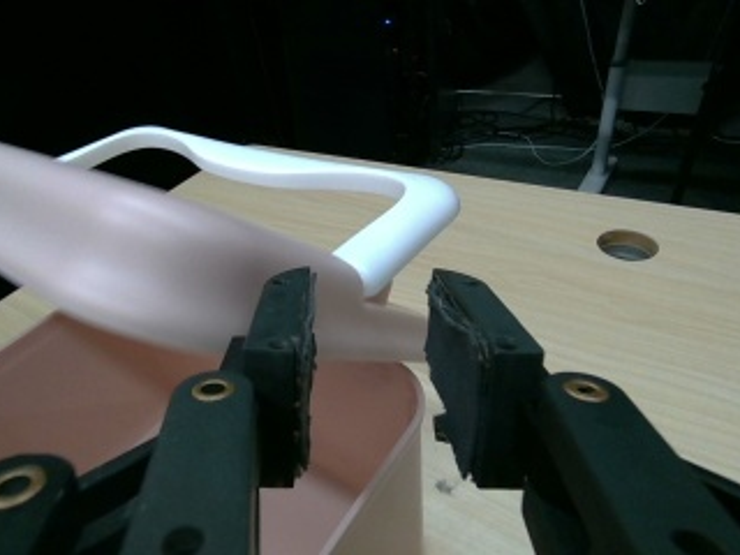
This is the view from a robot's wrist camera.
> I need the actual distance from the point at (685, 398) to the point at (26, 394), not the on-screen one. Use meters. Roughly is fine. Reply in plain English.
The direct distance between the point at (685, 398) and the point at (26, 394) works out to 0.41 m.
> The point at (26, 394) or the point at (452, 144): which one is nearer the camera? Reply in plain English.
Between the point at (26, 394) and the point at (452, 144), the lens is nearest to the point at (26, 394).
> Work out how far the point at (431, 35) is from the camera's viewpoint. Use meters. Roughly is fine. Reply in plain English.
Along the camera's viewing axis, the point at (431, 35) is 1.77 m out.
> How far into the scene is the point at (685, 398), counting from the camera? Use meters. Roughly is fine. Reply in plain English.
Looking through the camera, the point at (685, 398) is about 0.34 m away.
> The point at (431, 35) to the point at (611, 280), how far? Use meters. Roughly is fine. Reply in plain English.
As the crow flies, the point at (431, 35) to the point at (611, 280) is 1.57 m.
> please estimate depth for the point at (611, 280)
Use meters. Roughly is fine. Reply in plain English.
In this image, the depth of the point at (611, 280) is roughly 0.44 m.
> From the camera, how far is the point at (375, 491)? Use meters. Roughly is fine. Reply in plain English.
The distance between the lens and the point at (375, 491) is 0.18 m.
> distance the point at (607, 290) and the point at (452, 144)
Use meters. Roughly is fine. Reply in plain English.
The point at (607, 290) and the point at (452, 144) are 1.78 m apart.
